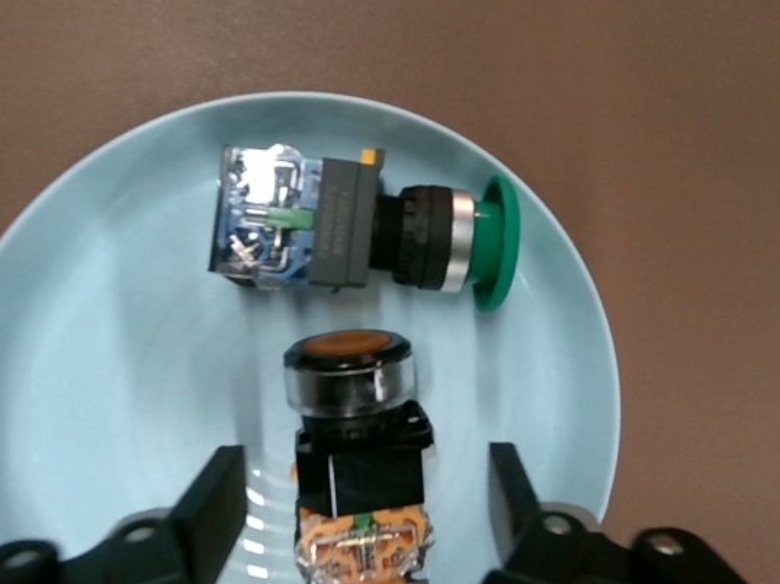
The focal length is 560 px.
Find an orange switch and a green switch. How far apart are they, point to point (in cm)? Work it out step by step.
Orange switch: pixel (356, 459), depth ≈ 14.4 cm
Green switch: pixel (356, 224), depth ≈ 14.4 cm
Gap across the image ≈ 6.0 cm
Depth gap = 14.4 - 14.4 = 0.0 cm
Total distance = sqrt(gap across the image^2 + depth gap^2) = sqrt(6.0^2 + 0.0^2) = 6.0 cm
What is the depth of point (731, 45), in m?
0.191
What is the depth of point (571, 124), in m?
0.183
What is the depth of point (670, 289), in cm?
18.8
